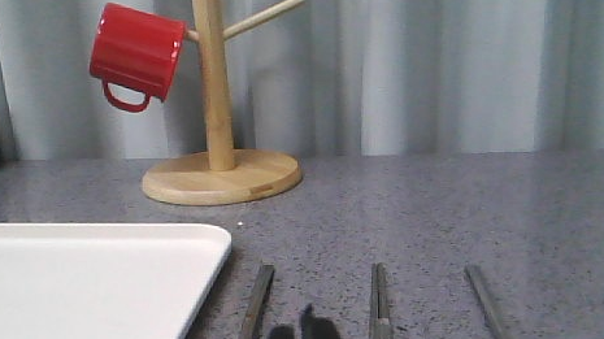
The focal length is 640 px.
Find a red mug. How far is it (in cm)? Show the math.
Location: (137, 44)
Endpoints: (92, 49), (174, 71)
Apparent size = √((174 - 92)² + (71 - 49)²) = 85 px
Physical size ≈ 6.7 cm
Distance from the camera = focal length × physical size / apparent size = 640 × 6.7 / 85 = 50.4 cm
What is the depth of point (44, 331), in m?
0.35
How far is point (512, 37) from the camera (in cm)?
62.4
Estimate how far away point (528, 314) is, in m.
0.35
